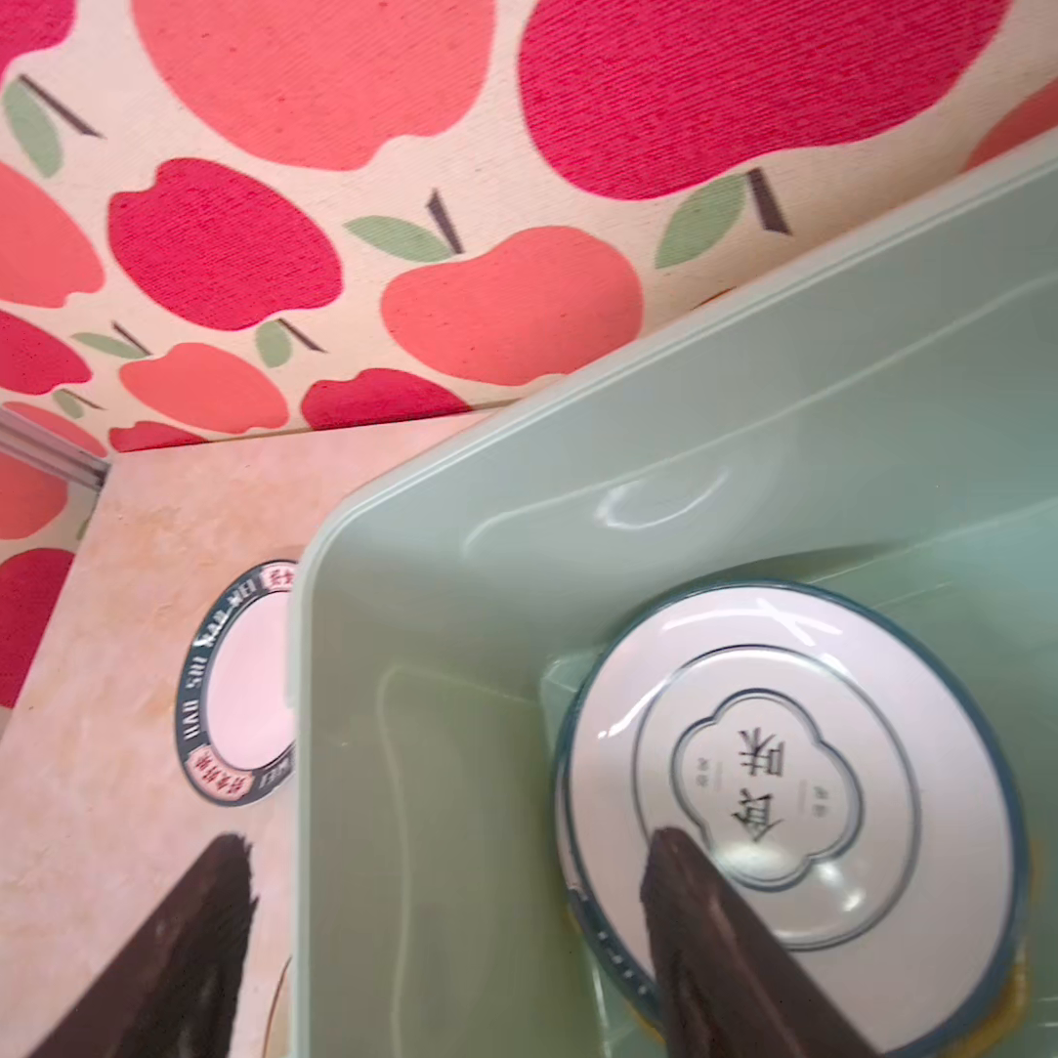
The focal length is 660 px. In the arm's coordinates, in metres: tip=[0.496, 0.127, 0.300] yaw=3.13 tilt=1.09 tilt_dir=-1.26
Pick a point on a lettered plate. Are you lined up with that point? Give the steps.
Lettered plate: pixel (771, 725)
Where the gripper would land, going straight down: (762, 889)
Error right in the image ≈ 0.023 m
Error up in the image ≈ 0.061 m
Image right, in the arm's axes = (cos(yaw), sin(yaw)) = (cos(3.13), sin(3.13)) = (-1.000, 0.012)
Image up, in the arm's axes = (-sin(yaw), cos(yaw)) = (-0.012, -1.000)
Move = error right × image right + error up × image up = 0.023 × (-1.000, 0.012) + 0.061 × (-0.012, -1.000) = (-0.024, -0.061) m
New position = tip + move = (0.496, 0.127) + (-0.024, -0.061) = (0.472, 0.066) m
Distance to move = √((-0.024)² + (-0.061)²) = 0.066 m
Lined up (within 0.02 m)? 0.066 ≥ 0.02, so no
